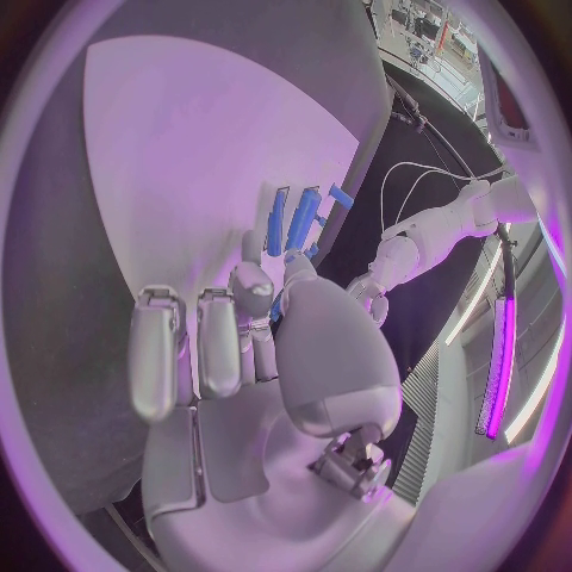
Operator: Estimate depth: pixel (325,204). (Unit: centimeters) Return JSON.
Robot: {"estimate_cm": 26.7}
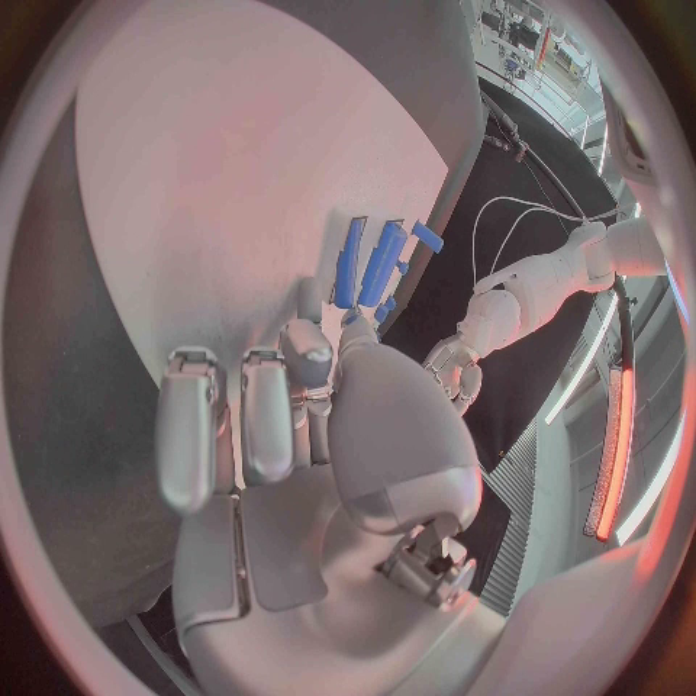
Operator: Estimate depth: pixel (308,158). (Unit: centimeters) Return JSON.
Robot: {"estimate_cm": 7.0}
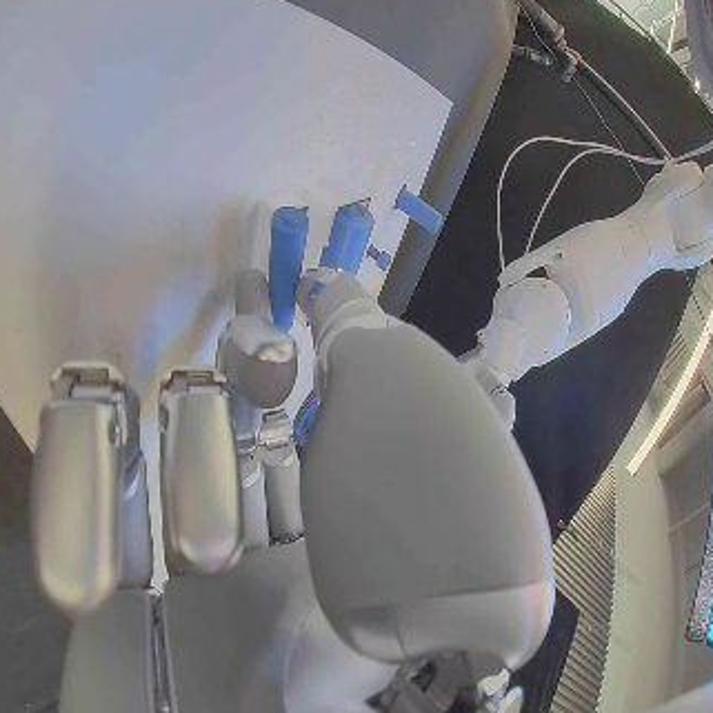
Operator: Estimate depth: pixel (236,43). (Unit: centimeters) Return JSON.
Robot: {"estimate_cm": 6.9}
